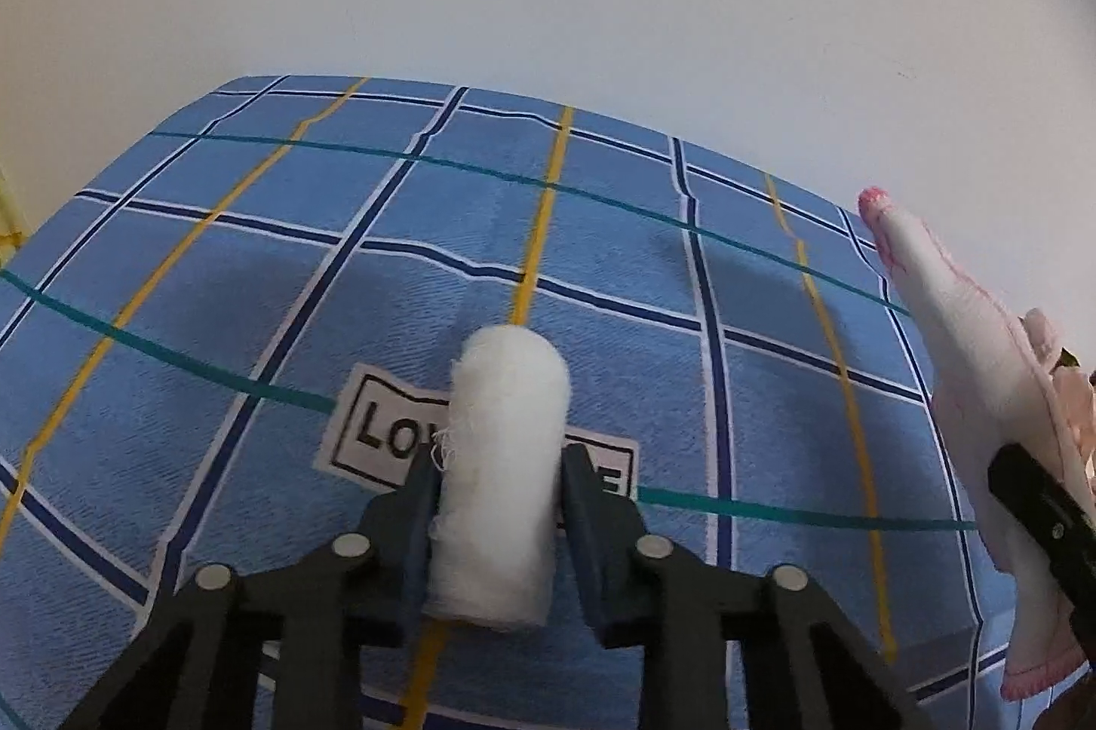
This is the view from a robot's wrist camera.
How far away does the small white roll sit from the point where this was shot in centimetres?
10.5 centimetres.
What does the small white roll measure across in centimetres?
2.6 centimetres.
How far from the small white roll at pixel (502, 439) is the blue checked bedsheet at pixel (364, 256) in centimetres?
10.2 centimetres.
